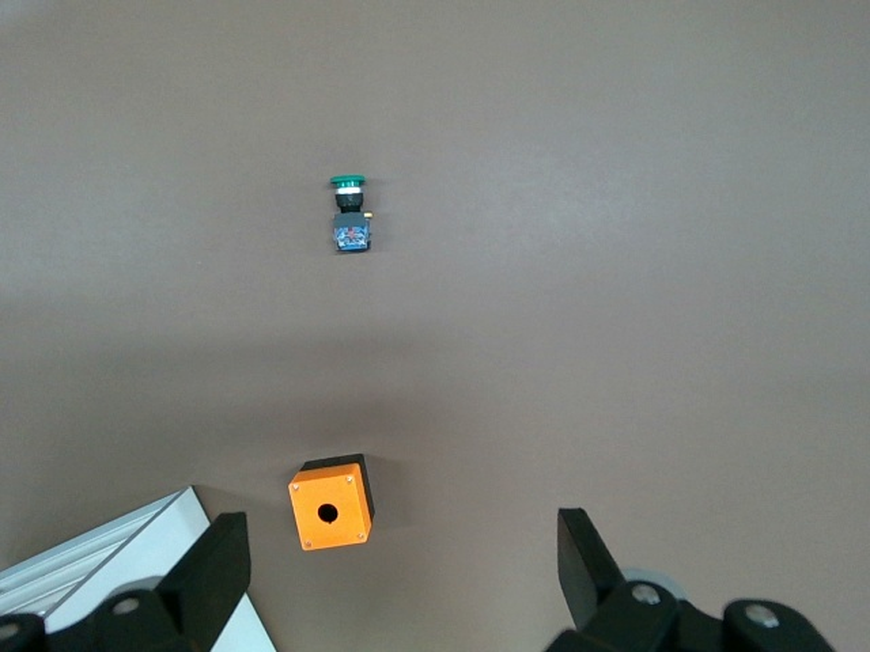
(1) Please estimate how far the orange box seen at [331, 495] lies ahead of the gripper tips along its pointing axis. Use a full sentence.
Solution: The gripper's remaining advance to be level with the orange box seen at [331, 495] is 38.1cm.
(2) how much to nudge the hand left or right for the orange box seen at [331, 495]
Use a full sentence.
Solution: To line the gripper up with the orange box seen at [331, 495], it needs to move 10.0cm left.
